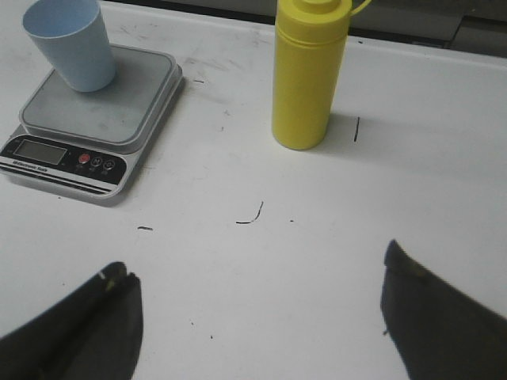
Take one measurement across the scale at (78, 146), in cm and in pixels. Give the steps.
True span: about 19.8 cm
Edge pixels: (51, 192), (129, 47)
Span in the image = sqrt((129 - 51)^2 + (192 - 47)^2) = 165 px
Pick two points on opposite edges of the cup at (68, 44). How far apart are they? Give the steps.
True span: about 6.4 cm
Edge pixels: (42, 52), (106, 34)
Span in the image = sqrt((106 - 42)^2 + (52 - 34)^2) = 66 px
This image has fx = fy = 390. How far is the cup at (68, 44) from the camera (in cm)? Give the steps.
Distance = focal length * true span / span in the image = 390 * 6.4 / 66 = 37.8 cm
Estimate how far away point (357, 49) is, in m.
0.53
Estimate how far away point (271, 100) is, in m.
0.49
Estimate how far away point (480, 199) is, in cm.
40.4
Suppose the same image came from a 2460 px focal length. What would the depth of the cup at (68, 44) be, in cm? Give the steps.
Distance = focal length * true span / span in the image = 2460 * 6.4 / 66 = 238.5 cm
